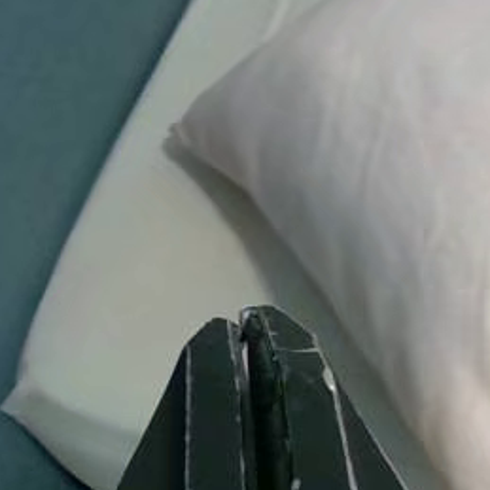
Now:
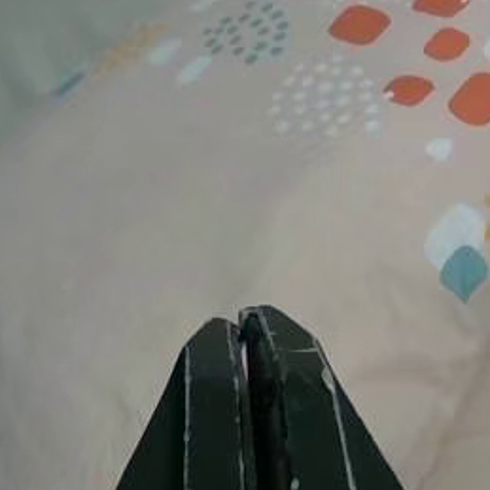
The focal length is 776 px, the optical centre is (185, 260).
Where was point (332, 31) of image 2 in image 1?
out of view
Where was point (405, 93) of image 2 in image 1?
out of view
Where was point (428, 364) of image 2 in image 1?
out of view
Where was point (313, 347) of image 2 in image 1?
on the gripper
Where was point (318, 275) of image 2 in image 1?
out of view
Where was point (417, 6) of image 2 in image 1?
out of view
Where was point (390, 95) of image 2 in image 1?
out of view
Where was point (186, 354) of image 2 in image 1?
on the gripper
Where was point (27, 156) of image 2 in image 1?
out of view
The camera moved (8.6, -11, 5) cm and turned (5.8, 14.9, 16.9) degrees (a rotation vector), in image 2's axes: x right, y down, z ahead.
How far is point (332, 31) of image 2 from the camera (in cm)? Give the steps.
Match in image 1: out of view, so can't triangulate
Estimated depth ≈ 41.6 cm
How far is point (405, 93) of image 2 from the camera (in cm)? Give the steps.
Match in image 1: out of view, so can't triangulate
Estimated depth ≈ 37.6 cm
